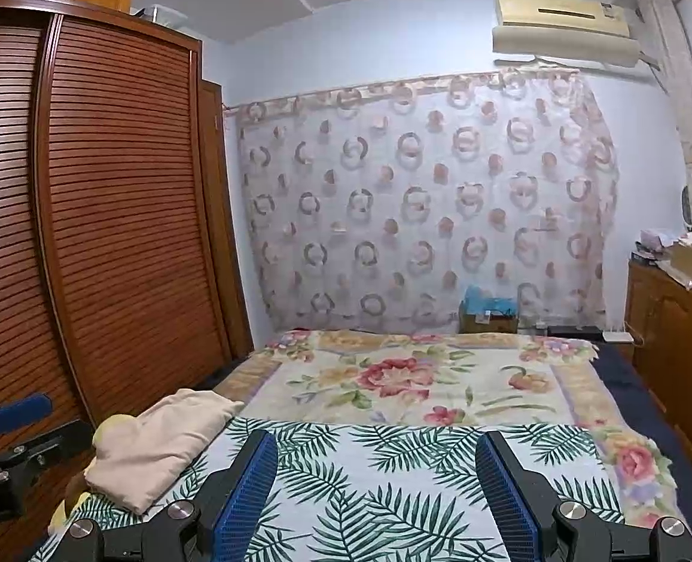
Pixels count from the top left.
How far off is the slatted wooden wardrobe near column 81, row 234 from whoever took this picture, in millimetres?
About 813 mm.
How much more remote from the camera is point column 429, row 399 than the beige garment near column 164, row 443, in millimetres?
About 593 mm.
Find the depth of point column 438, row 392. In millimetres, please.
About 1047 mm.
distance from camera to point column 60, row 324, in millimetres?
About 733 mm.
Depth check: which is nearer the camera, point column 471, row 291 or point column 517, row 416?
Point column 517, row 416.
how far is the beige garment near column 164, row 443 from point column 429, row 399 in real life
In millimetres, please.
About 780 mm.
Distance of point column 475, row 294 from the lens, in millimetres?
About 2024 mm.
